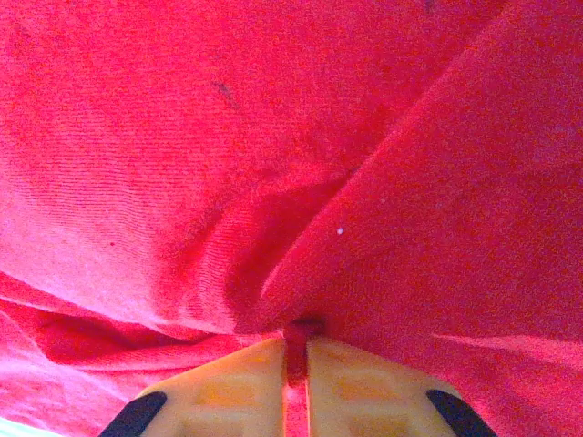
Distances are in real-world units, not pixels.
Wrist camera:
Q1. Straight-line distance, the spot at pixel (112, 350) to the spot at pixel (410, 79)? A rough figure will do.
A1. 121mm.

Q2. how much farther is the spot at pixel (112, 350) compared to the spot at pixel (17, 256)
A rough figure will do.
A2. 26mm.

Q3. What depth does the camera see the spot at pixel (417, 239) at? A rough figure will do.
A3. 75mm.

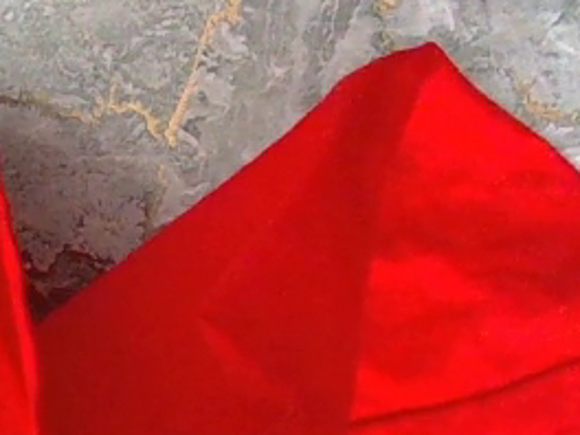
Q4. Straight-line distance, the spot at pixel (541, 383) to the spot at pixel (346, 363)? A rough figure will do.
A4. 37mm.

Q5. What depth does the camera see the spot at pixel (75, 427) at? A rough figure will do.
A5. 174mm.

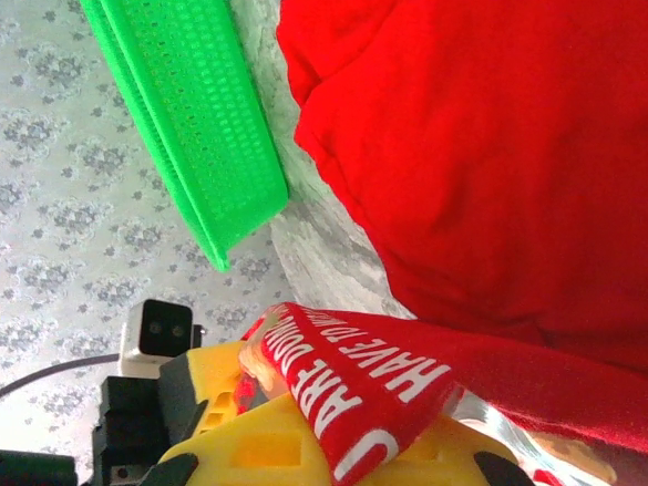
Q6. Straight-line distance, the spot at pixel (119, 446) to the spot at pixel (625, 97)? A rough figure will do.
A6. 289mm.

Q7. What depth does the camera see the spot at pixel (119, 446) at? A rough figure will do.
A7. 249mm.

